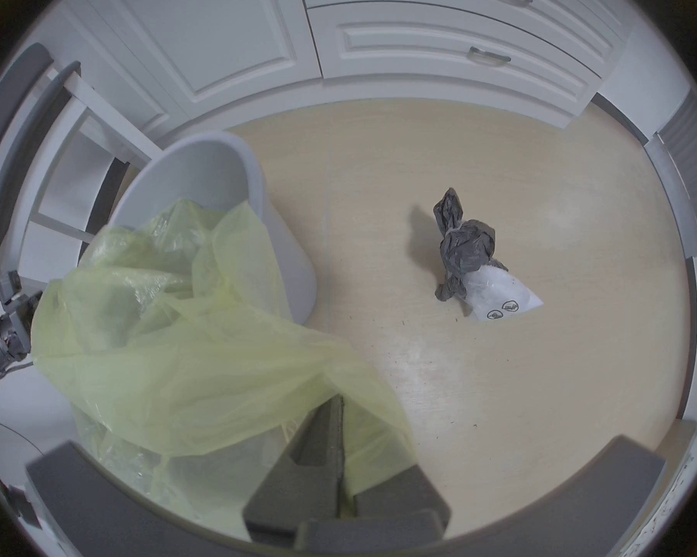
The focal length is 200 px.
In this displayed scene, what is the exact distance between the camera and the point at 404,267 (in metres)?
0.332

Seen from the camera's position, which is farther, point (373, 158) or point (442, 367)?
point (373, 158)

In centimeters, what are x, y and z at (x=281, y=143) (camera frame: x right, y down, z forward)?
(-16.1, -33.3, 42.4)

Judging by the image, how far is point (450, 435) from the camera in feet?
0.856

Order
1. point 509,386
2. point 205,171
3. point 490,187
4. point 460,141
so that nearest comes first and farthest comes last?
1. point 205,171
2. point 509,386
3. point 490,187
4. point 460,141

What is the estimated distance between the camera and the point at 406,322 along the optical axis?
31.3 cm

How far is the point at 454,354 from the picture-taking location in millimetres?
293

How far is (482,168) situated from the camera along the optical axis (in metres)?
0.359

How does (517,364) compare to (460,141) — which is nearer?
(517,364)

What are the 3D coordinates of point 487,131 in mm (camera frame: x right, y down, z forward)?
(357, -378, 382)

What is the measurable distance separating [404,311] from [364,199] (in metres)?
0.217

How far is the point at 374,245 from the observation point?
34.5 centimetres

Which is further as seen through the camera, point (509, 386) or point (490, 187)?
point (490, 187)

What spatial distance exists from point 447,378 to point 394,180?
37.2cm

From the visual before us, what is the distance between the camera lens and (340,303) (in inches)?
13.00

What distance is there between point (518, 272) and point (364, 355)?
32.0 centimetres

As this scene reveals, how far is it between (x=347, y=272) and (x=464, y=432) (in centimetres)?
34.7

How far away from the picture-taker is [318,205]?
37.4 centimetres

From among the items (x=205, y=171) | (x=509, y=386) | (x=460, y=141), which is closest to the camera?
(x=205, y=171)

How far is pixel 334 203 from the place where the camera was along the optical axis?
37.1cm

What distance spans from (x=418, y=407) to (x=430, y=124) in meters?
0.599

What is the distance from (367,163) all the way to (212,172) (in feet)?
1.017

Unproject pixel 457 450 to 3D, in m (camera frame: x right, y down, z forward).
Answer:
(0.192, 0.295, 0.251)
